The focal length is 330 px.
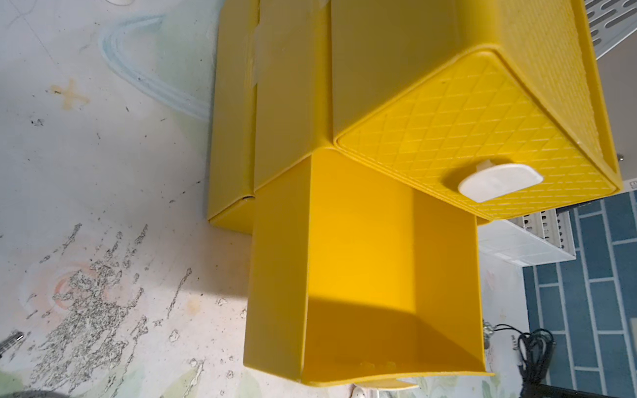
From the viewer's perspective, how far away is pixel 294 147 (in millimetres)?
189

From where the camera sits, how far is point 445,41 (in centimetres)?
13.4

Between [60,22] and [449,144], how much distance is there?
27.9 cm

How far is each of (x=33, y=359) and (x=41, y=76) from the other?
17.8 cm

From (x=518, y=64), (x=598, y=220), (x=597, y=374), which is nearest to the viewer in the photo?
(x=518, y=64)

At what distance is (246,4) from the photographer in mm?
284

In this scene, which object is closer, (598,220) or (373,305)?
(373,305)

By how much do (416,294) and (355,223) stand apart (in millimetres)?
86

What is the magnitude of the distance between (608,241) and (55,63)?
88.3 cm

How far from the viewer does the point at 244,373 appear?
26.0cm

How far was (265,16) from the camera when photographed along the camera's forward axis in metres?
0.25

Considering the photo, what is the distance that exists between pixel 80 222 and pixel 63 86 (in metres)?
0.09

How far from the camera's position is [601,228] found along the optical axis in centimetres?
70.8

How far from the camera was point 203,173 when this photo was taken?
11.26 inches

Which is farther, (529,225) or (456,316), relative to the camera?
(529,225)

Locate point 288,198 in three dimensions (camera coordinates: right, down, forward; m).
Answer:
(-0.018, 0.001, 0.187)

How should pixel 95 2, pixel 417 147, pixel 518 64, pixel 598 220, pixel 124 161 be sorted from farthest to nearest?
pixel 598 220
pixel 95 2
pixel 124 161
pixel 417 147
pixel 518 64

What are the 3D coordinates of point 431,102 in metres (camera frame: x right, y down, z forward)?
(0.045, -0.035, 0.149)

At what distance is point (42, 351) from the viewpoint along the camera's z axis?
6.94 inches

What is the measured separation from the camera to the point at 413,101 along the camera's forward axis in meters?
0.15

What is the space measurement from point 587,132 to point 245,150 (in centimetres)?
21.1

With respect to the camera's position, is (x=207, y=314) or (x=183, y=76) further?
(x=183, y=76)

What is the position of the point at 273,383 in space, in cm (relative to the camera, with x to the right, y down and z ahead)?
(-4.1, 15.5, 27.5)
